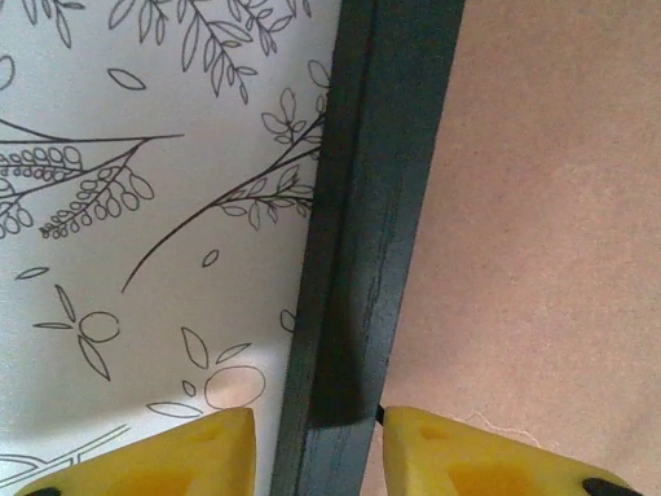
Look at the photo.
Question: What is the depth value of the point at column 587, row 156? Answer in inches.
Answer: Its depth is about 4.3 inches.

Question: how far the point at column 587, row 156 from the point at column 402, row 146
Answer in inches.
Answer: About 2.0 inches apart.

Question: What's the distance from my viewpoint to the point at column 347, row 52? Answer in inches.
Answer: The point at column 347, row 52 sits about 3.3 inches away.

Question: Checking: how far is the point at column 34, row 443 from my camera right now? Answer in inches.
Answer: Roughly 3.7 inches from the viewpoint.

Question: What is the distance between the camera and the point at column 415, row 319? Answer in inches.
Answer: I'd estimate 4.3 inches.

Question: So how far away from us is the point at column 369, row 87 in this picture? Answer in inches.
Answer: It's roughly 3.1 inches from the lens.

